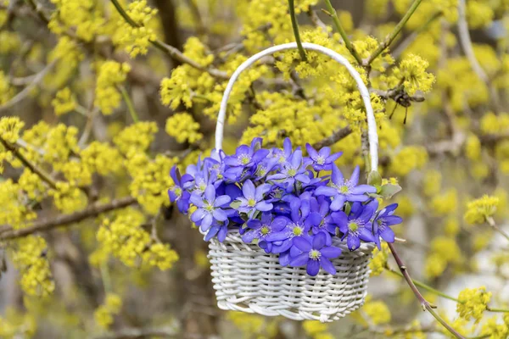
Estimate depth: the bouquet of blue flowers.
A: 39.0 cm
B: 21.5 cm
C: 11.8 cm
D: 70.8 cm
A

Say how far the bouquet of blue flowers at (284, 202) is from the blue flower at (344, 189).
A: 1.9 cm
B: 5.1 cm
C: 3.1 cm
C

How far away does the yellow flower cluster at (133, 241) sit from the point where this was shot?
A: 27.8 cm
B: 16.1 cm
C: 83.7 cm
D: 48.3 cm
D

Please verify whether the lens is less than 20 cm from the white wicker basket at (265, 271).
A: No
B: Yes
A

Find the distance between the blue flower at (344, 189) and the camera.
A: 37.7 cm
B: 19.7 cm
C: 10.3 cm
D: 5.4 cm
A

